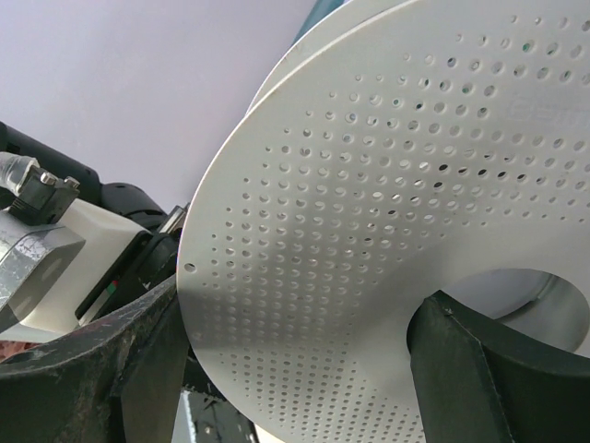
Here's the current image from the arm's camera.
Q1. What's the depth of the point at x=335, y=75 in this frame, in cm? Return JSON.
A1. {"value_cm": 8.3}

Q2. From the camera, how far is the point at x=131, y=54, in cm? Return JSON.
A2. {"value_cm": 63.6}

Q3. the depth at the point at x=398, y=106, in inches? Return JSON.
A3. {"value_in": 3.3}

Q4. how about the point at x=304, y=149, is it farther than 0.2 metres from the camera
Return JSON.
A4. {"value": false}

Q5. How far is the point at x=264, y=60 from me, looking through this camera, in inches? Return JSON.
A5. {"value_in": 27.8}

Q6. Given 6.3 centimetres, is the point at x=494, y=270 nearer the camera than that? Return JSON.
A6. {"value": false}

